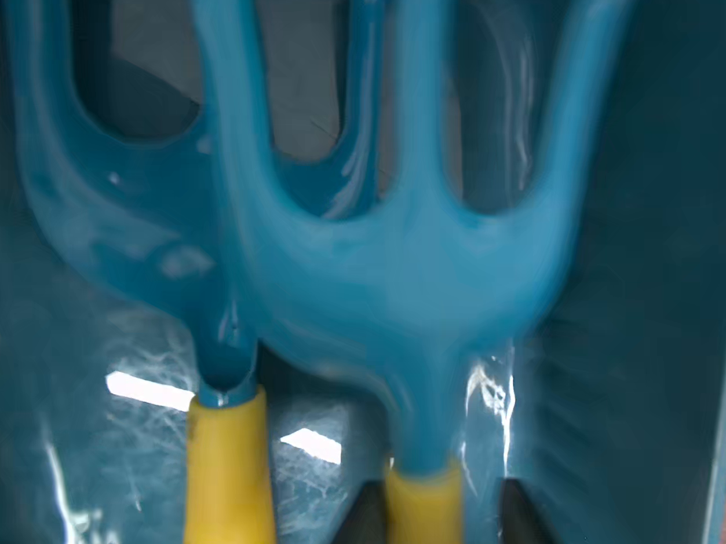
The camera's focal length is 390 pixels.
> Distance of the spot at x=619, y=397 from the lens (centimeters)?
Looks like 9.1 cm.
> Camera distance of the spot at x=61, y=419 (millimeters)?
That's 108 mm.
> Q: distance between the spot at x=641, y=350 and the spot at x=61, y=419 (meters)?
About 0.140 m.
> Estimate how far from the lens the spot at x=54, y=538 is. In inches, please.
Depth: 4.4 in.
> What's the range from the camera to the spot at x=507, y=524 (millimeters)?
Somewhere near 77 mm.
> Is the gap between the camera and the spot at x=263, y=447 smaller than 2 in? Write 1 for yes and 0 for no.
0
